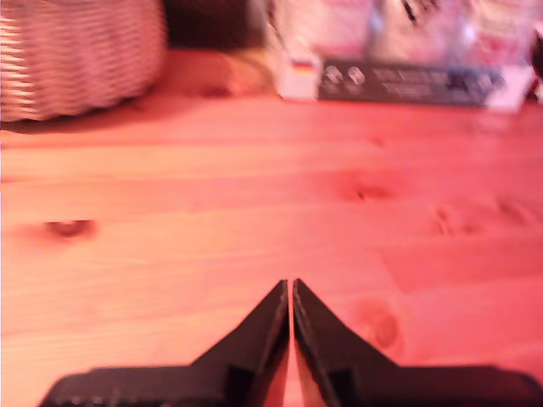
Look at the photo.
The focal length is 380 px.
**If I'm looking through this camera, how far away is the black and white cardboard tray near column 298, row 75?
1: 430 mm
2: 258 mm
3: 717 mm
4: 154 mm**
1: 430 mm

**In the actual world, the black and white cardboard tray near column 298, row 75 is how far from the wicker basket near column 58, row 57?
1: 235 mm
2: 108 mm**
1: 235 mm

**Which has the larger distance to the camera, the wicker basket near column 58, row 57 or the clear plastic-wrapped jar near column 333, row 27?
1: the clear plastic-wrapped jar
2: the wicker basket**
1: the clear plastic-wrapped jar

